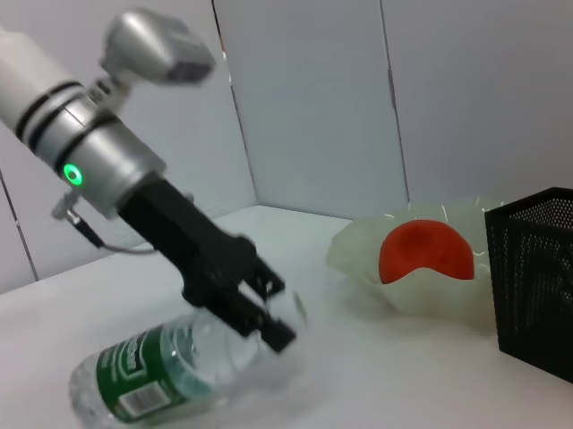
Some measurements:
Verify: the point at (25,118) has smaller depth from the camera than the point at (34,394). yes
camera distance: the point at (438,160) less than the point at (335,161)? yes
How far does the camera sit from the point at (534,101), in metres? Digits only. 0.523
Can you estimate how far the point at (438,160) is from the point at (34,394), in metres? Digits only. 0.484
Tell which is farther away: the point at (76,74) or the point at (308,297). point at (76,74)
